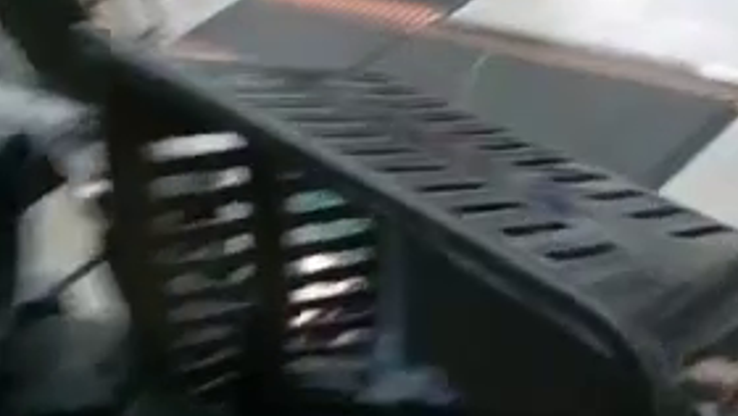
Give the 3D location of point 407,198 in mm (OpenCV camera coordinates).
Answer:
(5, -1, 109)

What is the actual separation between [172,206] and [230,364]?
0.035 metres

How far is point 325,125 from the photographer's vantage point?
0.134 m

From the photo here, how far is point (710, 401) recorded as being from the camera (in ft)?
0.312

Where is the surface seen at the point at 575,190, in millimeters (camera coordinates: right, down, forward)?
(29, -2, 117)

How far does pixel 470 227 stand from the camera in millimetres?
102

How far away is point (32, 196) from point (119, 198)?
0.022 m

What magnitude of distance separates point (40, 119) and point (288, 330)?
0.064 m

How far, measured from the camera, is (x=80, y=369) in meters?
0.184

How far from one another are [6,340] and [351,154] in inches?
3.97

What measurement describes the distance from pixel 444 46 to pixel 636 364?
3.329 meters

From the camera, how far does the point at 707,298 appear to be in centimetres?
9.2

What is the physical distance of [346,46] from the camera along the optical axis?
3.564m

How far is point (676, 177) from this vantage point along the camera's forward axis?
215.8cm

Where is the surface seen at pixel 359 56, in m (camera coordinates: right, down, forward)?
(-0.018, -0.573, 3.445)

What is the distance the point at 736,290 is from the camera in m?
0.097

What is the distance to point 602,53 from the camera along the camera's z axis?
9.295ft
